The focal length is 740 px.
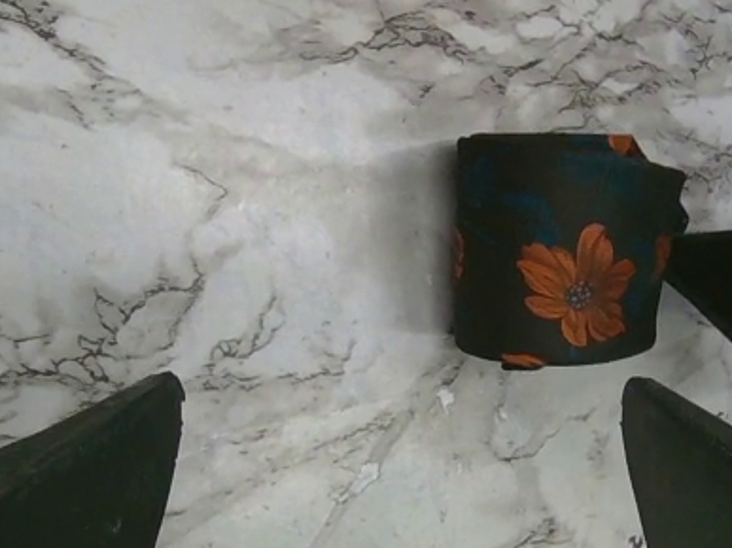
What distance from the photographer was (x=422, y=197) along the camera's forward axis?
0.865 ft

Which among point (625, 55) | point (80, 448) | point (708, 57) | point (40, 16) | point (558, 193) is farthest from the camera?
point (708, 57)

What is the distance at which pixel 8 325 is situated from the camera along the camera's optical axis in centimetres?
19.9

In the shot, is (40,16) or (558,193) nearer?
(40,16)

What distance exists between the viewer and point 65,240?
20.7cm

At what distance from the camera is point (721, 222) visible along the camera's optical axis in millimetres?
353

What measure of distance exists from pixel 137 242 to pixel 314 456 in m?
0.088

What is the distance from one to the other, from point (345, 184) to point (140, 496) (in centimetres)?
14.0

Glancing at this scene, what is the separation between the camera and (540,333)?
0.230 metres

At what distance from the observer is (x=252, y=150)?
0.763 ft

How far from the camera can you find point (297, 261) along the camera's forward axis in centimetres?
24.0

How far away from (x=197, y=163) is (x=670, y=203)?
0.511 feet

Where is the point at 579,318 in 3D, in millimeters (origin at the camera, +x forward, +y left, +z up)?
(231, -68, -14)

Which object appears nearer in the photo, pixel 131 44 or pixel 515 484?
pixel 131 44

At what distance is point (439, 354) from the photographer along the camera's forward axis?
26.8 cm

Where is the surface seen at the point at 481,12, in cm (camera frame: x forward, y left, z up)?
(27.7, -4.3, 9.8)

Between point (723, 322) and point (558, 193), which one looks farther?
point (723, 322)

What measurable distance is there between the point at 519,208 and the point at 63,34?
5.38 inches

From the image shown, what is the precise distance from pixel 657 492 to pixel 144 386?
93 millimetres

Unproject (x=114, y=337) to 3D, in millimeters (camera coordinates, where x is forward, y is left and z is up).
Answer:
(212, 70, -18)

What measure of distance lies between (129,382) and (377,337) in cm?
8.2

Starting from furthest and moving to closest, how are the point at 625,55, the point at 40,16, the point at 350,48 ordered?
1. the point at 625,55
2. the point at 350,48
3. the point at 40,16

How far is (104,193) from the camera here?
0.211 metres
